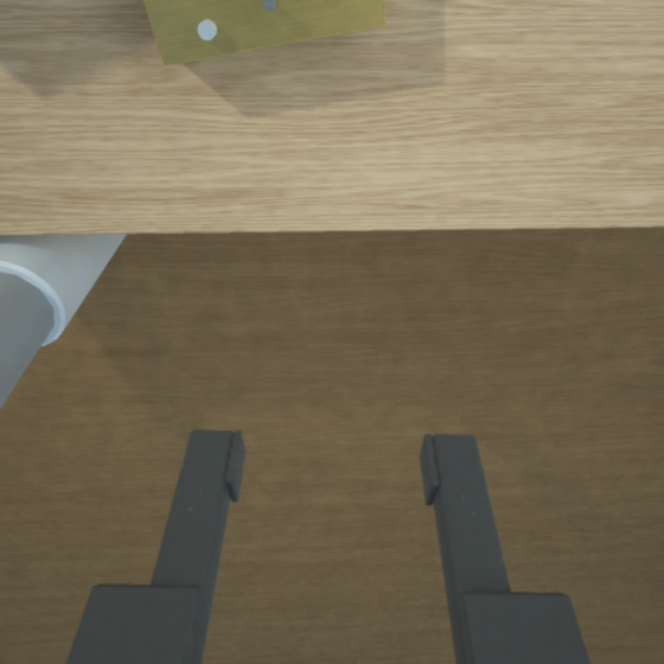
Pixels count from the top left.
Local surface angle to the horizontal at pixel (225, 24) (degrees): 0
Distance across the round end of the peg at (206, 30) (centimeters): 1
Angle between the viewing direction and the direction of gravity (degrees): 37
